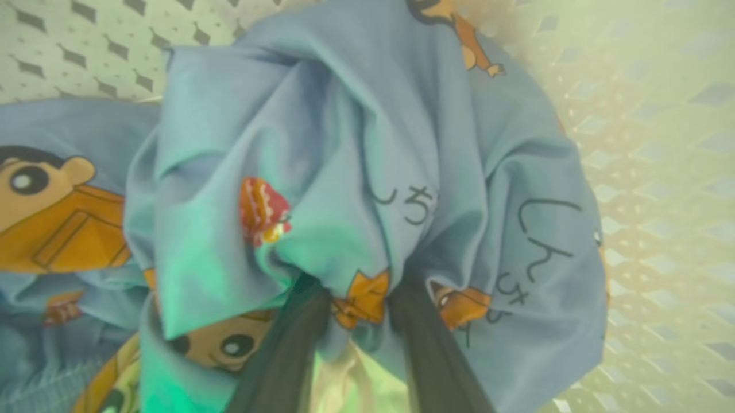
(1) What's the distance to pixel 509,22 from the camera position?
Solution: 16.2 cm
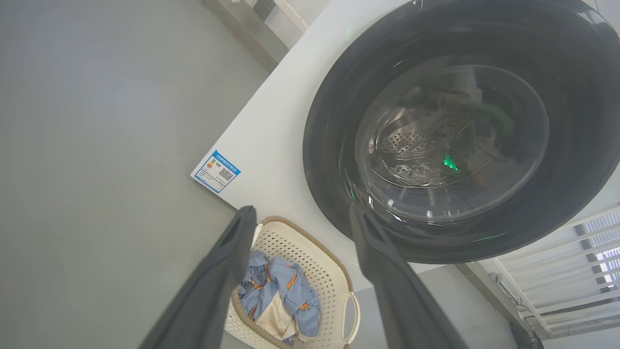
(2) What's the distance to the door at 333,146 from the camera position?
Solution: 39.7 cm
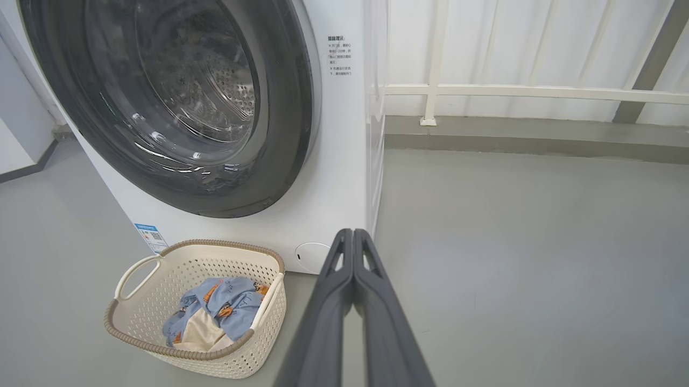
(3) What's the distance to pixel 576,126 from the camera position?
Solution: 109.7 cm
